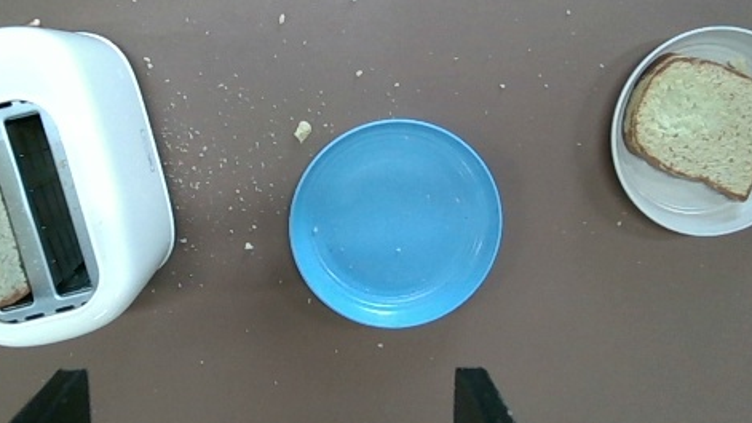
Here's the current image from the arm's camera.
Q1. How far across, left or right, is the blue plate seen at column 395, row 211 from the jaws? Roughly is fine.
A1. Right by 0.09 m.

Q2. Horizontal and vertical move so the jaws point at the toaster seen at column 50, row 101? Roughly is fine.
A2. Left by 0.17 m, up by 0.07 m.

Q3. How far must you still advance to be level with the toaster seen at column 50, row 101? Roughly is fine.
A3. 0.25 m.

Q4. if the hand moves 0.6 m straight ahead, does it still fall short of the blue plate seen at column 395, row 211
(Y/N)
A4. N.

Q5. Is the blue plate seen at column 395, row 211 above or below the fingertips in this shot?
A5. Above.

